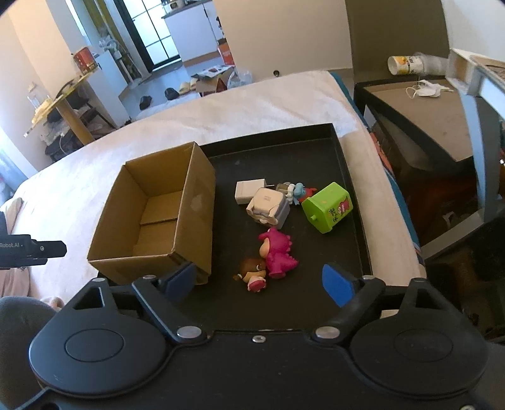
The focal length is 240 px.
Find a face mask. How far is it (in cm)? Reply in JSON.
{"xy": [424, 88], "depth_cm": 46.5}
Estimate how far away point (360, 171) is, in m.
0.341
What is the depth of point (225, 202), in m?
0.382
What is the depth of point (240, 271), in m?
0.278
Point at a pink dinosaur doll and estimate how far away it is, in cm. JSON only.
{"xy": [279, 252], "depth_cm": 28.1}
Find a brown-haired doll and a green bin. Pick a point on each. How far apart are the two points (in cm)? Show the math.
Brown-haired doll: at (252, 273), depth: about 27.1 cm
Green bin: at (327, 207), depth: about 27.5 cm
Gap in the image plane: about 11.9 cm
Depth gap = 27.5 - 27.1 = 0.4 cm
Straight-line distance = sqrt(gap in the image plane^2 + depth gap^2) = sqrt(11.9^2 + 0.4^2) = 11.9 cm
